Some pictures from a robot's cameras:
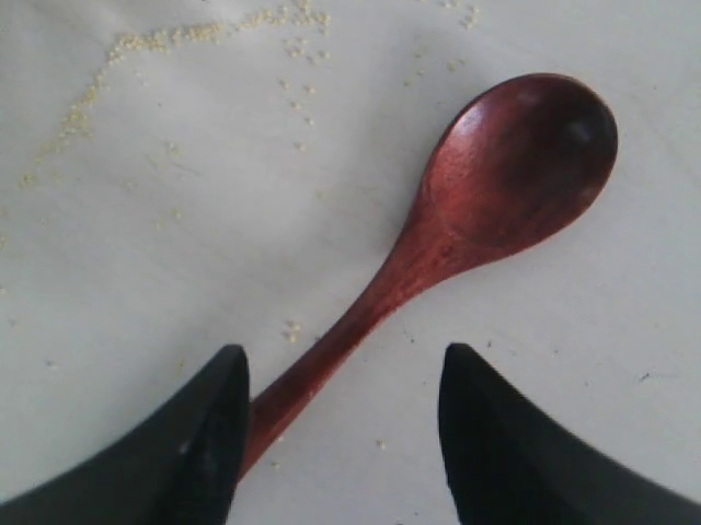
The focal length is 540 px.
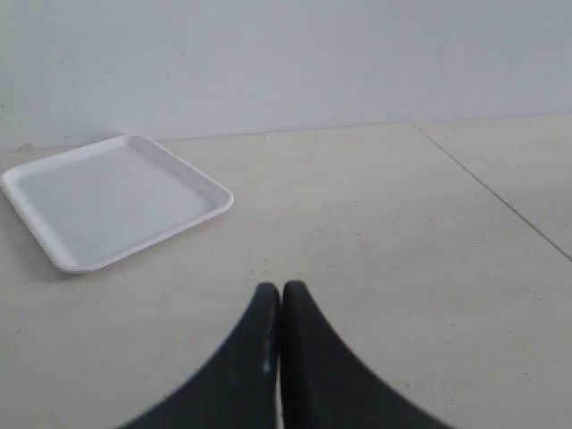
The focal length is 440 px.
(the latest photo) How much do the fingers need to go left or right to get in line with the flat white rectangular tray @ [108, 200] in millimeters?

About 200 mm left, I think.

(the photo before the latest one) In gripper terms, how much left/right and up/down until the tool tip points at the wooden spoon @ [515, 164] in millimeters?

Shift it 48 mm right and 38 mm up.

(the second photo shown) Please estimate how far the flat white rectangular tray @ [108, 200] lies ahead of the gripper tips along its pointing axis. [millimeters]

Close to 384 mm.

